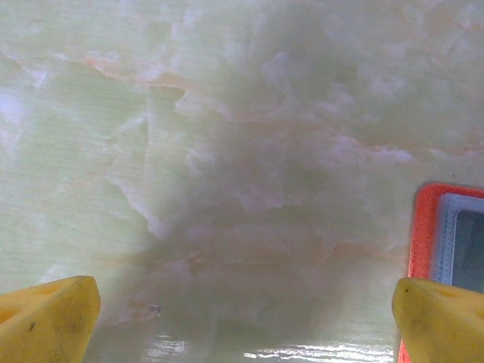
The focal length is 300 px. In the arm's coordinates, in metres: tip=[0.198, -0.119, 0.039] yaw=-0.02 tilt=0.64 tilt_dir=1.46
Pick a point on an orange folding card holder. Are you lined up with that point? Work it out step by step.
Orange folding card holder: pixel (429, 194)
Going straight down, the gripper lands at: (240, 261)
Error right in the image ≈ 0.081 m
Error up in the image ≈ 0.029 m
Image right, in the arm's axes = (cos(yaw), sin(yaw)) = (cos(-0.02), sin(-0.02)) = (1.000, -0.020)
Image up, in the arm's axes = (-sin(yaw), cos(yaw)) = (0.020, 1.000)
Move = error right × image right + error up × image up = 0.081 × (1.000, -0.020) + 0.029 × (0.020, 1.000) = (0.082, 0.027) m
Target = tip + move = (0.198, -0.119) + (0.082, 0.027) = (0.280, -0.092) m
Distance to move = √(0.082² + 0.027²) = 0.086 m
Lined up (within 0.02 m)? 0.086 ≥ 0.02, so no
